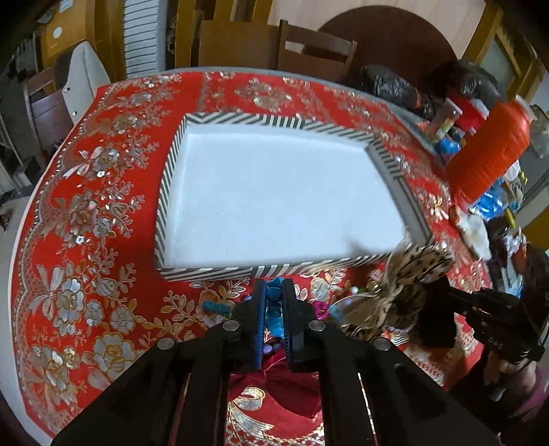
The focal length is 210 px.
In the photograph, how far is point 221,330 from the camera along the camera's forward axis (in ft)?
0.25

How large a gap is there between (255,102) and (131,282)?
1.259 ft

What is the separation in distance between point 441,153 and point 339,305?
2.216 ft

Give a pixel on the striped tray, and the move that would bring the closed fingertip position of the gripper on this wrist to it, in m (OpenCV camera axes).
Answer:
(213, 273), offset (-0.050, -0.001, 0.032)

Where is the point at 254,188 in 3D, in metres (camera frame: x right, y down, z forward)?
(-0.025, -0.051, 0.249)

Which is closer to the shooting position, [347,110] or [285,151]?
[285,151]

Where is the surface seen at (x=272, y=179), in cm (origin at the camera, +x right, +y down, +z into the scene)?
(-0.4, -6.5, 26.2)

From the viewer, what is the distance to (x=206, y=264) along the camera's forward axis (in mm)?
191

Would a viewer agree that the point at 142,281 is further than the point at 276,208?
No

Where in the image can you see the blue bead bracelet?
(275, 296)

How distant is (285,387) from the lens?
127mm

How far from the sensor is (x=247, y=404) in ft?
0.45

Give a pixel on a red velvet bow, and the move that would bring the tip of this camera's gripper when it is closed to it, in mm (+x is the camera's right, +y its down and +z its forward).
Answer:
[292, 395], offset (13, 86, -10)

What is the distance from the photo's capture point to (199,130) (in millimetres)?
274

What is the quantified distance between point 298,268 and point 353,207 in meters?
0.14

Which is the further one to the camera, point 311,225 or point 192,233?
point 311,225

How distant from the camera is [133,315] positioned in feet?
0.50

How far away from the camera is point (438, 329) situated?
17.5 cm

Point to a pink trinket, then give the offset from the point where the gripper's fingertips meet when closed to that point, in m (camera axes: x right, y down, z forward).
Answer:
[321, 305], offset (0.043, 0.034, 0.053)

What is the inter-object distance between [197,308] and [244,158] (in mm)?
197

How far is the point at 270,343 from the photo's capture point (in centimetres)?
15.7
